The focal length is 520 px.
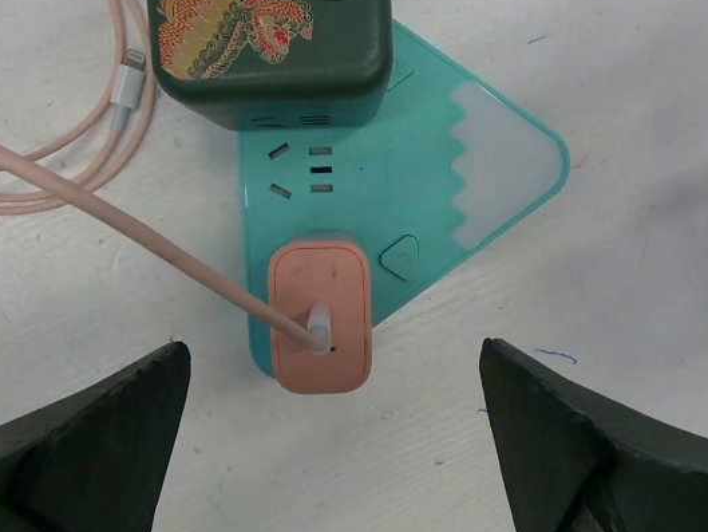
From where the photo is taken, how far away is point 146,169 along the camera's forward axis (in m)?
0.200

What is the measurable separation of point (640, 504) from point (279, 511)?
0.191 meters

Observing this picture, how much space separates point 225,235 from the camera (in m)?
0.209

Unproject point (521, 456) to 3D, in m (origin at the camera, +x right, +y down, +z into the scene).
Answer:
(0.037, 0.042, 0.116)

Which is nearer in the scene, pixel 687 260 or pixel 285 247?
pixel 285 247

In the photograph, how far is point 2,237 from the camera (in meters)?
0.193

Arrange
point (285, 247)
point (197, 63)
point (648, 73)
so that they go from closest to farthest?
point (197, 63) → point (285, 247) → point (648, 73)

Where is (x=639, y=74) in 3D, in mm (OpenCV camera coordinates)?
(132, -89, 237)

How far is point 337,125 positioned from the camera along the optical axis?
0.167m

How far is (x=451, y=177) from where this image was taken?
0.588 feet

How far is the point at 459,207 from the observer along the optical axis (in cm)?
18.1

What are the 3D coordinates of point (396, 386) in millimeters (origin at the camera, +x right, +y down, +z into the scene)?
(19, 54, 233)

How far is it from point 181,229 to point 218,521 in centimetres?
12.6

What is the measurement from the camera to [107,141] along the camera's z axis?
195mm

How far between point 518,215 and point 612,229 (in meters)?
0.091

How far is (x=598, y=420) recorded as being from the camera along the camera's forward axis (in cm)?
8.9

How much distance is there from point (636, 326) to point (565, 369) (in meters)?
0.043

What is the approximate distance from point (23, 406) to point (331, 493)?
0.130m

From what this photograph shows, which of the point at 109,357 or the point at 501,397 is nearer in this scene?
the point at 501,397

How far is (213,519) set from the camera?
22.4 centimetres

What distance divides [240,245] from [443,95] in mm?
97

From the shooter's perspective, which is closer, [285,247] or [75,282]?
[285,247]

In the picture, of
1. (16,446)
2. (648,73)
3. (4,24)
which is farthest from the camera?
(648,73)
